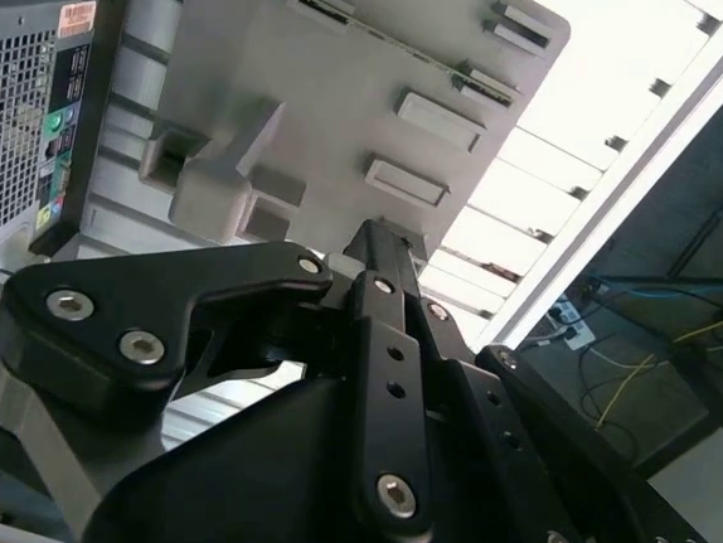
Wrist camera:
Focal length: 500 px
> Find the distance between pixel (673, 112) and the camera. Roughly is fine. Don't use digits.
thirty-three centimetres
> What is the depth value of pixel (693, 129)? Roughly is fine. Don't use digits.
thirty-three centimetres
> What's the depth of pixel (600, 316) in this frame? Roughly is fine. Don't use digits.
one hundred thirty-seven centimetres
> Which is farther out, pixel (83, 251) or pixel (51, 19)?
pixel (83, 251)
> Estimate, in the real 3D scene, the distance from pixel (83, 251) to pixel (568, 171). Roughly is fine. Don't use digits.
thirty-seven centimetres
> Note to self: check how much farther pixel (630, 238) is from the camera than pixel (568, 171). Roughly is fine. Don't use digits.
ninety centimetres
